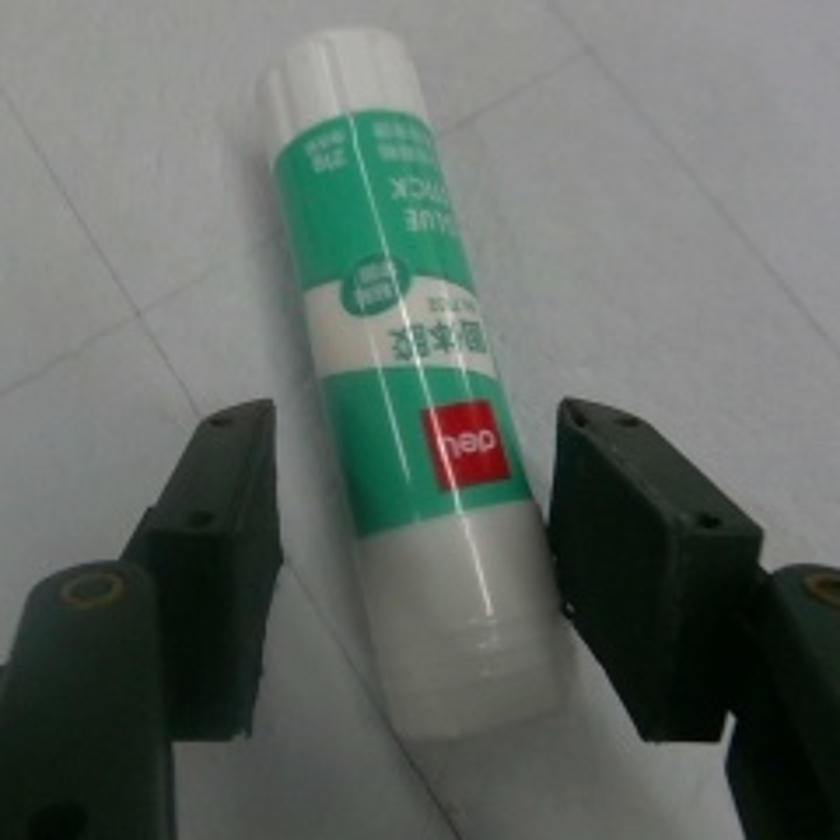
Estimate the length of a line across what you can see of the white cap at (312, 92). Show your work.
Physical size ≈ 2.2 cm
Opposite edges: (259, 107), (410, 65)
Size in the image = √((410 − 259)² + (107 − 65)²) = 157 px
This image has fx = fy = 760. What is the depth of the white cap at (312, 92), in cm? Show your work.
Depth = focal length × physical size / size in the image = 760 × 2.2 / 157 = 10.6 cm
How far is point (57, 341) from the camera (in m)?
0.126
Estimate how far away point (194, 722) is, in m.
0.074
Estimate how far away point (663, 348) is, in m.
0.124
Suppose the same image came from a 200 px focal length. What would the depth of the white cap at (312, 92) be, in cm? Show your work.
Depth = focal length × physical size / size in the image = 200 × 2.2 / 157 = 2.8 cm
